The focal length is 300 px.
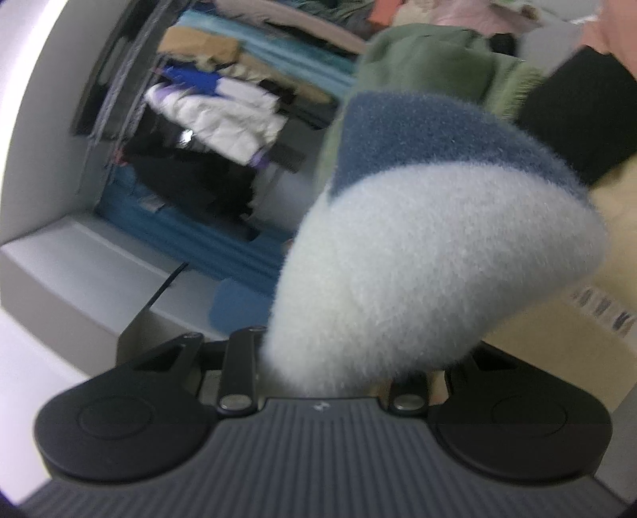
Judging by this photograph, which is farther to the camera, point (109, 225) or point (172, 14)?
point (109, 225)

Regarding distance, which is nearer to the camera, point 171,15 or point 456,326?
point 456,326

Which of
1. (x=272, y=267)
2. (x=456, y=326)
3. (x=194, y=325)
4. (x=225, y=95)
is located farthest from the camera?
(x=272, y=267)

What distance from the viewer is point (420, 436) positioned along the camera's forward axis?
0.045 meters

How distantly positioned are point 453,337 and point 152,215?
2610 mm

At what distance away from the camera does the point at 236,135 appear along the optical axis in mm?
1230

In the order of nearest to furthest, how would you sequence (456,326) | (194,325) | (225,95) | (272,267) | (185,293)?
(456,326), (225,95), (194,325), (185,293), (272,267)

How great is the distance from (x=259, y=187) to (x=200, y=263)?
2.581 ft

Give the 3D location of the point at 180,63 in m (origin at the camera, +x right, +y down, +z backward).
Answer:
(-0.717, -0.921, -1.151)

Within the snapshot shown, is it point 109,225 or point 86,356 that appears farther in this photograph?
point 109,225

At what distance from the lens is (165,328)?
1568 mm

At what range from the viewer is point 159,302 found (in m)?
1.630

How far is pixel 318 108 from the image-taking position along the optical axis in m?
1.473

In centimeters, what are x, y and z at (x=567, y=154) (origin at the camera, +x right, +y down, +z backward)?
(22.8, -8.5, -19.3)

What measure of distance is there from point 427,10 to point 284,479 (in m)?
1.736

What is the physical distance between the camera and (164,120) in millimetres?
1578

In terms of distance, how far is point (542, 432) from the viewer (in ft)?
0.121

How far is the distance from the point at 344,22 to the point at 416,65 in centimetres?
125.6

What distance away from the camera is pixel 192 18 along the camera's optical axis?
3.774 ft

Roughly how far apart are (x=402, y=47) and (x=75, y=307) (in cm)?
171.0

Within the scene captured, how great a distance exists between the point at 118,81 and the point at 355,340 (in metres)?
2.057

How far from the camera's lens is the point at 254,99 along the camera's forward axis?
44.68 inches

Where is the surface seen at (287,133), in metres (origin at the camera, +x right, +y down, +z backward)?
(-0.250, -0.793, -1.952)
